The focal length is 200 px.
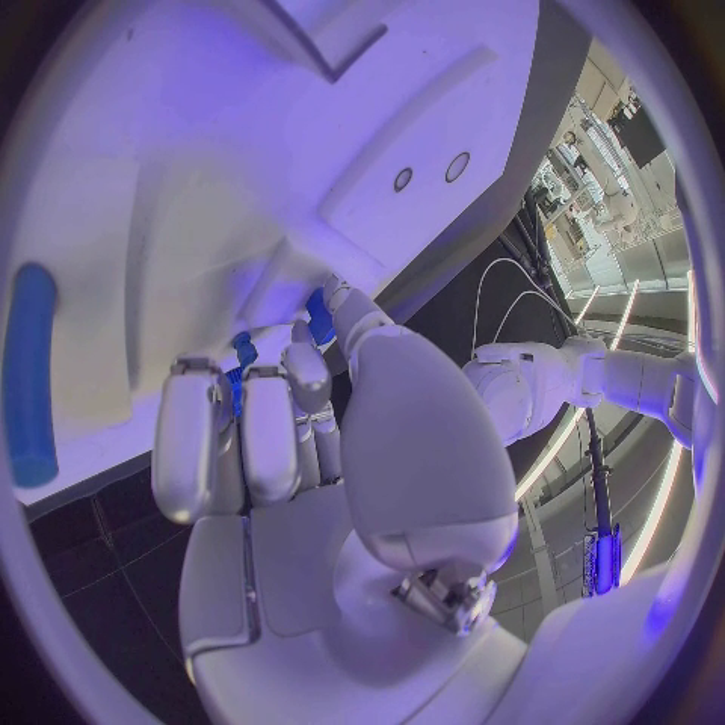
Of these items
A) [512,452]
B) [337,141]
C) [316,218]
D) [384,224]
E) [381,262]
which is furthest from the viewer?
[512,452]

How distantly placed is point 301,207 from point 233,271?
0.039 metres

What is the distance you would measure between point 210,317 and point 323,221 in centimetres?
7.3

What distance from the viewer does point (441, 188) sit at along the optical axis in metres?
0.118

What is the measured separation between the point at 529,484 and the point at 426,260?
104.21 inches

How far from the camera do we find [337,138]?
2.37 inches

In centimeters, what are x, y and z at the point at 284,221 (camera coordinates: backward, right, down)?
(-7.9, -3.2, -5.0)

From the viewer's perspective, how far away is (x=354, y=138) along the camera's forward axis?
0.064 meters

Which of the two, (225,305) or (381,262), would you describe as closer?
(225,305)

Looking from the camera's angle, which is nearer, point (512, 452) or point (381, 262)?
point (381, 262)

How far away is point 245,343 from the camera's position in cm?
12.6

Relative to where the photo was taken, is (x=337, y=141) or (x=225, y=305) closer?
(x=337, y=141)

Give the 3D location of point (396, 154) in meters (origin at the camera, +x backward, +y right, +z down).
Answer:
(-0.074, 0.018, -0.076)

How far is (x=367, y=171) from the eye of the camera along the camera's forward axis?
0.076 m

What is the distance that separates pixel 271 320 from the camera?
126 mm

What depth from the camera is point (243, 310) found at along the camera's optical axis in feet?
0.352

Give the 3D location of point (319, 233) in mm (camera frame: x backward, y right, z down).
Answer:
(-100, -20, -55)

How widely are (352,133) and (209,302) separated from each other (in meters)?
0.089

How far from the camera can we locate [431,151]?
8.1 cm

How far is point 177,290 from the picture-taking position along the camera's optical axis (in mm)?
63

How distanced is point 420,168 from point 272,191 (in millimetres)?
79

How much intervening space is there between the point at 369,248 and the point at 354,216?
3.6cm

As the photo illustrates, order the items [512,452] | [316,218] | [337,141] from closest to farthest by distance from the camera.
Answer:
[337,141] → [316,218] → [512,452]
